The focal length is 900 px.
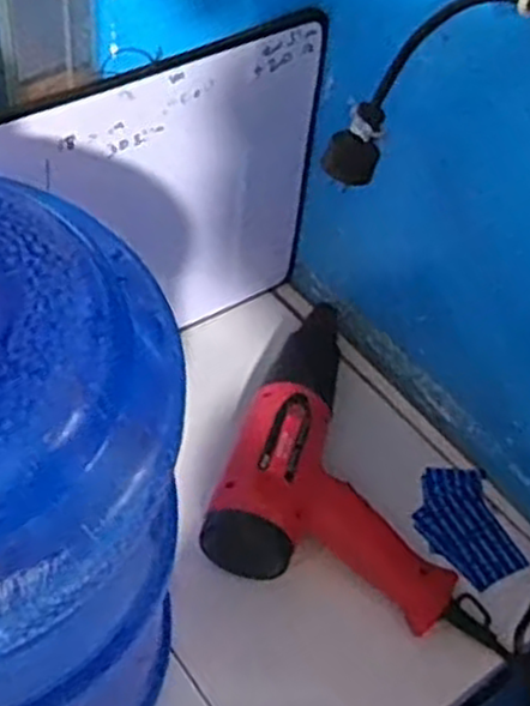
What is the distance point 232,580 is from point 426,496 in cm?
19.1

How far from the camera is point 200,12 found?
61.6 centimetres

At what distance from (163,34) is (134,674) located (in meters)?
0.431

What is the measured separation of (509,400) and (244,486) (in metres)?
0.232

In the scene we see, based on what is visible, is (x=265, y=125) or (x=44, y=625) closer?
(x=44, y=625)

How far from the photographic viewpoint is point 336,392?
0.816m

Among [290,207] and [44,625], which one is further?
[290,207]

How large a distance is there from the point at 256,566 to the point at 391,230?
0.966 ft

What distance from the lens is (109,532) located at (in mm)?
348

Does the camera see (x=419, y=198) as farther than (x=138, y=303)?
Yes

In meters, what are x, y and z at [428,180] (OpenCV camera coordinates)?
(0.124, -0.132, 0.699)

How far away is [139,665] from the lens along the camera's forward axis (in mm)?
584

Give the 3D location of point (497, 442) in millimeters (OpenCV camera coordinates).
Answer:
(194, 75, 782)

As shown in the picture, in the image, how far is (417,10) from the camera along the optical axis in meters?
0.634

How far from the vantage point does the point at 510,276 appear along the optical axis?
0.691 meters

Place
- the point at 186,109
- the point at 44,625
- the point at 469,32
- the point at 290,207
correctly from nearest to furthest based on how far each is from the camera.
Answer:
the point at 44,625 → the point at 469,32 → the point at 186,109 → the point at 290,207

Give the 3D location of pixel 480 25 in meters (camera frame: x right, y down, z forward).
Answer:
(0.134, -0.205, 0.574)

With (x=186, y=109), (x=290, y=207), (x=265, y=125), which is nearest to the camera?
(x=186, y=109)

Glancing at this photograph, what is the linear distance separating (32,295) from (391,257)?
457mm

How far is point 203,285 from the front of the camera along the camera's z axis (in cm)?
83.0

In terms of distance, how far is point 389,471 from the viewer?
795mm

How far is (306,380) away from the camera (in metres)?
0.790

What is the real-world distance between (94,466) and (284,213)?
0.515 metres
